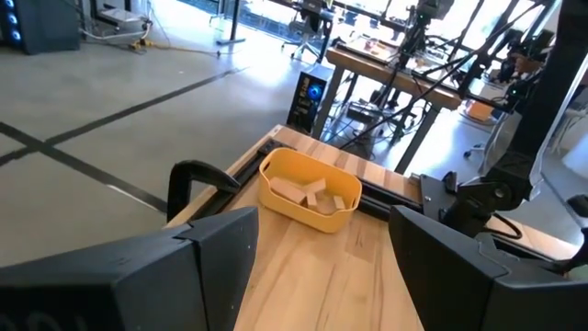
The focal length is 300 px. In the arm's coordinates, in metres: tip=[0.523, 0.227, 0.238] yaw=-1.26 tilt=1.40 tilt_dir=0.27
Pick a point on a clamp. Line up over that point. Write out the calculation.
Clamp: at (198, 179)
Where the gripper would land: below the picture
Error right in the picture ≈ -0.108 m
Error up in the picture ≈ 0.279 m
Picture right, in the arm's axes = (cos(yaw), sin(yaw)) = (cos(-1.26), sin(-1.26)) = (0.306, -0.952)
Picture up, in the arm's axes = (-sin(yaw), cos(yaw)) = (0.952, 0.306)
Move = error right · picture right + error up · picture up = -0.108 · (0.306, -0.952) + 0.279 · (0.952, 0.306) = (0.233, 0.188) m
Target = tip + move = (0.523, 0.227) + (0.233, 0.188) = (0.756, 0.415) m
Distance to move = √(0.233² + 0.188²) = 0.299 m
Lined up already (within 0.02 m)? 0.299 ≥ 0.02, so no
